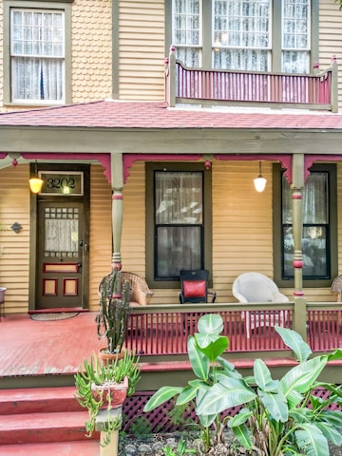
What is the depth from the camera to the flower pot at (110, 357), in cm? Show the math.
Edge pixels: (99, 356), (123, 356)
True span parallel to the image plane ≈ 29.5 cm
Span in the image = 123 − 99 = 24 px
Focal length ≈ 370 px
Distance from the camera = focal length × true span ÷ span in the image = 370 × 29.5 ÷ 24 = 454.8 cm
